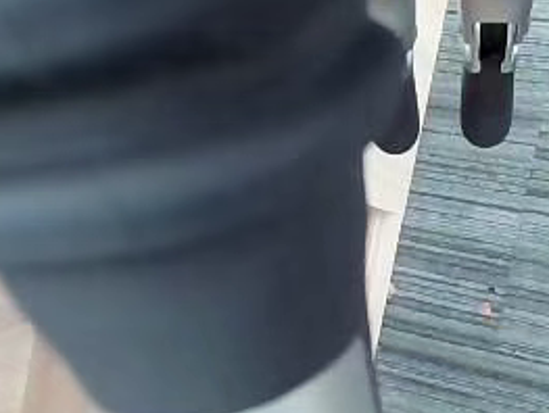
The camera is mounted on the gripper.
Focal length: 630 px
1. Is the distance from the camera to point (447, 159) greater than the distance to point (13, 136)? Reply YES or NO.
YES
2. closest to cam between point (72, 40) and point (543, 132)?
point (72, 40)
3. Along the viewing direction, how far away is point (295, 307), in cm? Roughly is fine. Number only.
6
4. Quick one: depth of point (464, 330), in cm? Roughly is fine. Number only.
58
